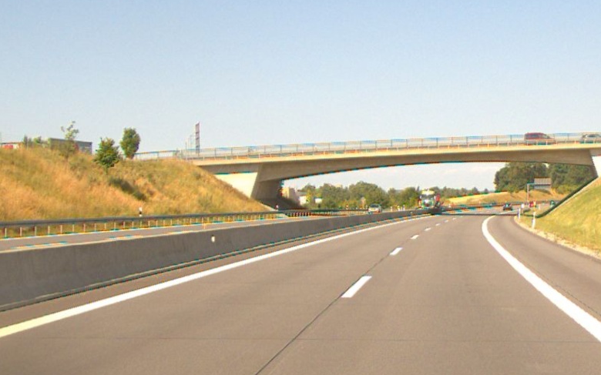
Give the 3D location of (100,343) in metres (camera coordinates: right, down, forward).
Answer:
(-2.13, 1.61, 13.83)

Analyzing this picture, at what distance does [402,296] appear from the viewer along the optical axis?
67.7ft

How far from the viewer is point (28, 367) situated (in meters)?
11.7

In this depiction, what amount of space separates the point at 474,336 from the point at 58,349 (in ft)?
15.0

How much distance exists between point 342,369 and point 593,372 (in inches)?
90.5

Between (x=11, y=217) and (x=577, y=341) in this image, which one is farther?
(x=11, y=217)

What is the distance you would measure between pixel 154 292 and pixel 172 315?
4.57 m

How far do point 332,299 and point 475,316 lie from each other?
11.9 ft

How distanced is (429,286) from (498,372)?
1177 centimetres

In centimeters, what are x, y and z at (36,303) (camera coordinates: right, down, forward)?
(-387, 164, 1912)

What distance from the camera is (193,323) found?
1605cm

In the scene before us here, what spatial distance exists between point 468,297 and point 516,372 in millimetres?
8796

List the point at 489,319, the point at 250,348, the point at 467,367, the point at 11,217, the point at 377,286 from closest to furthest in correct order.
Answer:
the point at 467,367 → the point at 250,348 → the point at 489,319 → the point at 377,286 → the point at 11,217

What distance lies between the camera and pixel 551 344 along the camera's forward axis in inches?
530

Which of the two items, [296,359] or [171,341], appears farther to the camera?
[171,341]

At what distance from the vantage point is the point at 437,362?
11.8 m

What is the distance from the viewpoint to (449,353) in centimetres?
1253

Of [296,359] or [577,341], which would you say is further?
[577,341]

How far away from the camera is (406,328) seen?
15.3m

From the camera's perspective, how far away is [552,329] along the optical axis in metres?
15.0

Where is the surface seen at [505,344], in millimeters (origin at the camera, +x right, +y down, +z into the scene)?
(2231, 1639, 13456)

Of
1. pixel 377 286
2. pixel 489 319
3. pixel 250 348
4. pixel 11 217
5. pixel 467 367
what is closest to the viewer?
pixel 467 367

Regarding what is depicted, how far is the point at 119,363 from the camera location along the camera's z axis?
39.8ft
